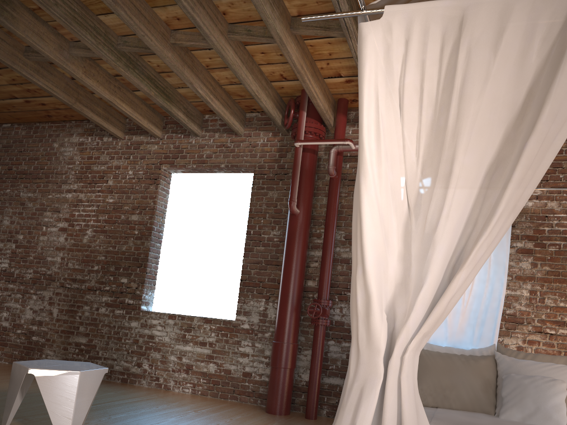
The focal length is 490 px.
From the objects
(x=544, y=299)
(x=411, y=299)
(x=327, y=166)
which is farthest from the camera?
(x=327, y=166)

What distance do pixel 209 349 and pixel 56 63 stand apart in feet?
11.0

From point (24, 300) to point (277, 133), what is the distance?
408 centimetres

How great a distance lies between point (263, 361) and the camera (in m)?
5.31

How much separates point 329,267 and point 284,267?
481 mm

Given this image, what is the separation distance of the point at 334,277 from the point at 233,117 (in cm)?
219

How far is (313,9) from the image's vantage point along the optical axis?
414cm

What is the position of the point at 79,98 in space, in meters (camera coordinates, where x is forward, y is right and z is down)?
(6.04, -2.39, -1.33)

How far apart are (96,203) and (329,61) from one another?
3685mm

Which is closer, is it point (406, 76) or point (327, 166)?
point (406, 76)

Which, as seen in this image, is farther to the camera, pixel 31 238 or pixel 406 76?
pixel 31 238

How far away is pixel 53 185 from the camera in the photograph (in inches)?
276

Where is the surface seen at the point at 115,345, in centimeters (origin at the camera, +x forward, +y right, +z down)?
(604, -205, 164)

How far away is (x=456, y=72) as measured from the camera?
1.62 meters

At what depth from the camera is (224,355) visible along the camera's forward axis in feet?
18.0

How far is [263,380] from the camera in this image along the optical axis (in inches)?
207

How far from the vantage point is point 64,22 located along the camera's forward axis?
14.3ft

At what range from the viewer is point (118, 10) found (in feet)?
13.4

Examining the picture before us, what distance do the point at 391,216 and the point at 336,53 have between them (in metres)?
3.37

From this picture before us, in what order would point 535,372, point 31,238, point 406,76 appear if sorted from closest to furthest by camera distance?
point 406,76, point 535,372, point 31,238

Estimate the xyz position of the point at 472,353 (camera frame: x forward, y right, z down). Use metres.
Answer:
(3.38, 1.35, 1.00)

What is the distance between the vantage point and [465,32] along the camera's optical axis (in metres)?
1.64

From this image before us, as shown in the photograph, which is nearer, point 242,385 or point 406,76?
point 406,76
